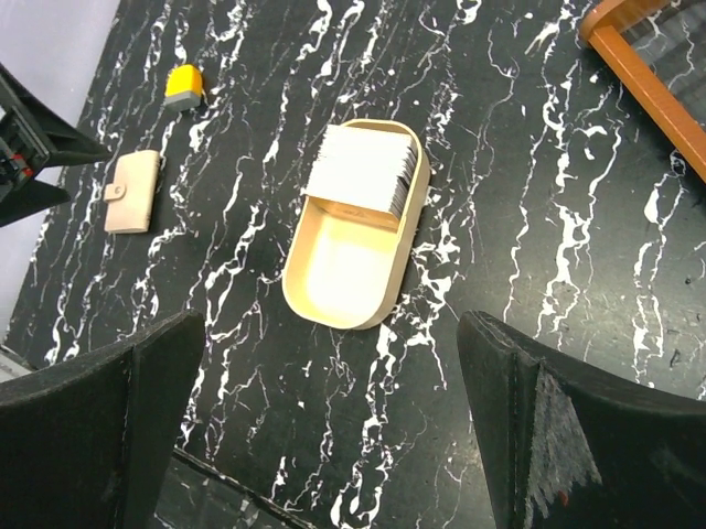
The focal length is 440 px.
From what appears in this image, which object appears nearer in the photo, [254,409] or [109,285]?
[254,409]

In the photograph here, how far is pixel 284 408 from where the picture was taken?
423mm

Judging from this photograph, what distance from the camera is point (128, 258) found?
21.85 inches

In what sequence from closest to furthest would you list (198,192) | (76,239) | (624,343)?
(624,343)
(198,192)
(76,239)

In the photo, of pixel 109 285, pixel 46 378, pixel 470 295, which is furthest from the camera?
pixel 109 285

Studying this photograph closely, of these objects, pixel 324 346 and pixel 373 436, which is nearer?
pixel 373 436

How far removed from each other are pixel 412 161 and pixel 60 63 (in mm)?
606

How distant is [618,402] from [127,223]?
58.3 cm

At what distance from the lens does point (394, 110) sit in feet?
1.431

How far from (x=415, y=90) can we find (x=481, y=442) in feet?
1.251

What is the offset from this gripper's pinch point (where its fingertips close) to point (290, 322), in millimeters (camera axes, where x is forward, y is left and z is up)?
(289, 56, -37)

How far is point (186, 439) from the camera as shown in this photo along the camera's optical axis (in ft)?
1.522

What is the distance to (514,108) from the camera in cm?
38.6

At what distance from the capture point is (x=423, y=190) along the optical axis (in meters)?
0.389

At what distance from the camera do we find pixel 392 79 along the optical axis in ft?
1.455

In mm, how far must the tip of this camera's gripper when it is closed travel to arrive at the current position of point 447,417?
251

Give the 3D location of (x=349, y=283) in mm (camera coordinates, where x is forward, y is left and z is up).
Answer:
(414, 4, -14)

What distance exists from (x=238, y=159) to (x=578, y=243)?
1.217 ft

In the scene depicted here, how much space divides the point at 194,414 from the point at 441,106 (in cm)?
40.8

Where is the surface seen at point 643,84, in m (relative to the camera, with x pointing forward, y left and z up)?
(0.321, -0.217, 0.138)

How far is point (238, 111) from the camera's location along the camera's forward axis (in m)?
0.523

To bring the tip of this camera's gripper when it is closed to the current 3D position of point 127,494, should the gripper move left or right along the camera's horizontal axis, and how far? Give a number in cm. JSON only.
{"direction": "left", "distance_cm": 4.2}

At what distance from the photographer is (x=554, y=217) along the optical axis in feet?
1.166

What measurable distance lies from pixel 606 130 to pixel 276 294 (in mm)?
335

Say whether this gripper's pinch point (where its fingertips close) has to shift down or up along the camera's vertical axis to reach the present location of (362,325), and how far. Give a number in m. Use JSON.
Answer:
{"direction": "down", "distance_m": 0.032}

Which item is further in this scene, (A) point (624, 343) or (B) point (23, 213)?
(B) point (23, 213)

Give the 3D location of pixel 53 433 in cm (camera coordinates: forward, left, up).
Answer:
(7.0, 4.9, -2.7)
